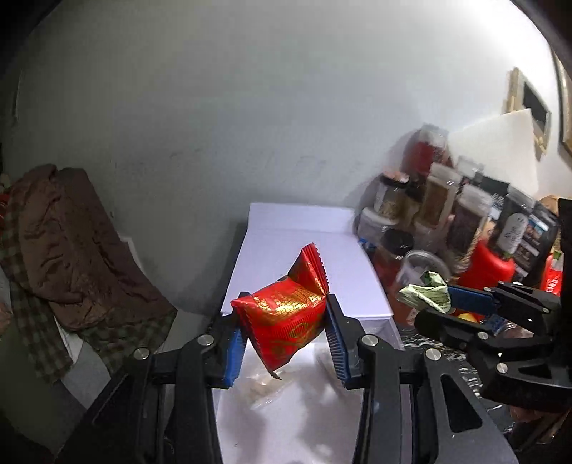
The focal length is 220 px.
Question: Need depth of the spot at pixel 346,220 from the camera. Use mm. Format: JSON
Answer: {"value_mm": 450}

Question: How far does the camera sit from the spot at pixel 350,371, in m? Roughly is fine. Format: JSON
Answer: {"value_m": 0.06}

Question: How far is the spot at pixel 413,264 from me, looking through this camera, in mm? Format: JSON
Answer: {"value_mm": 305}

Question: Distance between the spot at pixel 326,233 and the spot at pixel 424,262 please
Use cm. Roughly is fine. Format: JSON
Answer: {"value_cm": 21}

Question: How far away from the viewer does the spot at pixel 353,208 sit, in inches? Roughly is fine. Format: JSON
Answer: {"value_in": 18}

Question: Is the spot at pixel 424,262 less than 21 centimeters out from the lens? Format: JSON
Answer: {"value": false}

